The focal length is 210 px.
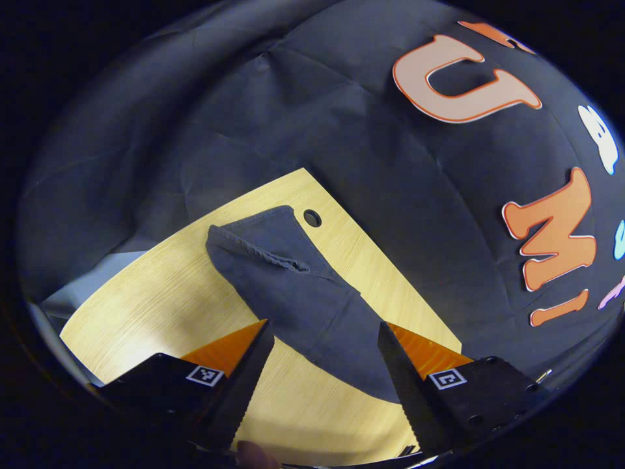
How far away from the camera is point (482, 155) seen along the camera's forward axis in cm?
34.2

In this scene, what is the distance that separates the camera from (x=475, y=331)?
0.637 meters

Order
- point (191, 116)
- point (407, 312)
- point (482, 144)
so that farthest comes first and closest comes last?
point (407, 312) > point (191, 116) > point (482, 144)

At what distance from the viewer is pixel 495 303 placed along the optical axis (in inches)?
20.00

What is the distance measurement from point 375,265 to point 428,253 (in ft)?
0.611

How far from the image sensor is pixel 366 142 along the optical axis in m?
0.543

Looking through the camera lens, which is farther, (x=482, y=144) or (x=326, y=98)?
(x=326, y=98)

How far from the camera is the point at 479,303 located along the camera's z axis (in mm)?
559

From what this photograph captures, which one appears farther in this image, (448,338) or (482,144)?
(448,338)

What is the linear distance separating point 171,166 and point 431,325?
1.253 meters

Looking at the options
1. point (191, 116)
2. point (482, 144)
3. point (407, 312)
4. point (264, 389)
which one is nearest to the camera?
point (264, 389)

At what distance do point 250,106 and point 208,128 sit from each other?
0.529 feet

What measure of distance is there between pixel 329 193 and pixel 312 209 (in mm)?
155

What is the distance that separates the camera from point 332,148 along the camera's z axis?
2.030ft

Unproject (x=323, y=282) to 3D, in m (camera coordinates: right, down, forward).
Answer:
(0.026, 0.129, 0.481)

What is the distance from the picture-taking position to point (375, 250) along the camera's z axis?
2.352 ft

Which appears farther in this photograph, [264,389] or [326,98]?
[326,98]

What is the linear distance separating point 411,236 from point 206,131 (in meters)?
0.792

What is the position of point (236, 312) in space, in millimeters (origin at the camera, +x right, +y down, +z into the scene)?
(-132, 150, 318)

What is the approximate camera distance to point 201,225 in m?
0.359

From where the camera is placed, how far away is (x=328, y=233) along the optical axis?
0.601 meters

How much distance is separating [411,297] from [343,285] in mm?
383

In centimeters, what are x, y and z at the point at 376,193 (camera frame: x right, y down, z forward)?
(19.8, -14.5, 61.5)
